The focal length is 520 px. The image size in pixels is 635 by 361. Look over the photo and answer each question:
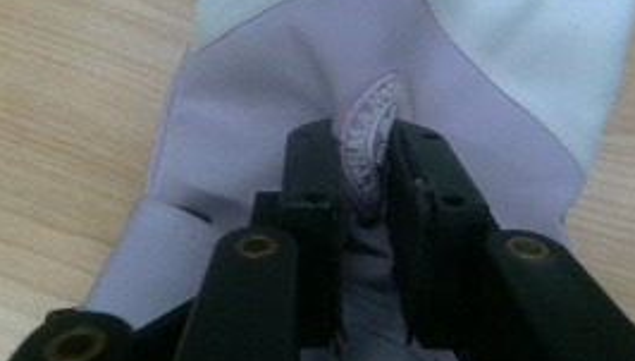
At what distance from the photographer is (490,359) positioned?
71mm

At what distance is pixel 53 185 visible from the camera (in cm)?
16.7

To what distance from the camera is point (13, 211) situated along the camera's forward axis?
0.164m

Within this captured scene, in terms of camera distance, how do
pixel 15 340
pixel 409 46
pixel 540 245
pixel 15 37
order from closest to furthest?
pixel 540 245 → pixel 409 46 → pixel 15 340 → pixel 15 37

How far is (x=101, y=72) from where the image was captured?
17.6 centimetres

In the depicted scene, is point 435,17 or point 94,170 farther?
point 94,170

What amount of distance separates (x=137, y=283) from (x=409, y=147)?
6.4cm

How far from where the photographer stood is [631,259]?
0.167 metres

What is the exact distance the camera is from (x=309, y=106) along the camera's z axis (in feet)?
0.362

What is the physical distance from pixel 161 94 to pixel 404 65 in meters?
0.101

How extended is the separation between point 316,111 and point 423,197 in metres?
0.039

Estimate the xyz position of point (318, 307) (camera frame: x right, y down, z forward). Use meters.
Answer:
(0.000, 0.019, 0.080)

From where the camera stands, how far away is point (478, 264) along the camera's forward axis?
7.5 centimetres

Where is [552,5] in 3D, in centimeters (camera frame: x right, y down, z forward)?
(4.8, -3.6, 10.4)

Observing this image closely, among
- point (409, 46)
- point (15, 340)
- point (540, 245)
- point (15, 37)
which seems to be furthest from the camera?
point (15, 37)

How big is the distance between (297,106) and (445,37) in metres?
0.034

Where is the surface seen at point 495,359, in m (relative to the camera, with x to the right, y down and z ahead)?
(0.023, 0.023, 0.070)

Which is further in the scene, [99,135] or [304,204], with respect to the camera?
[99,135]

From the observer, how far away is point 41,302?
6.26 inches

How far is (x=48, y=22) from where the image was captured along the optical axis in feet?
0.587

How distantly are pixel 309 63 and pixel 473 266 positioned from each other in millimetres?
50

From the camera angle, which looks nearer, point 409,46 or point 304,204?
point 304,204

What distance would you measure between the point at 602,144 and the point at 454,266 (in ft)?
0.410
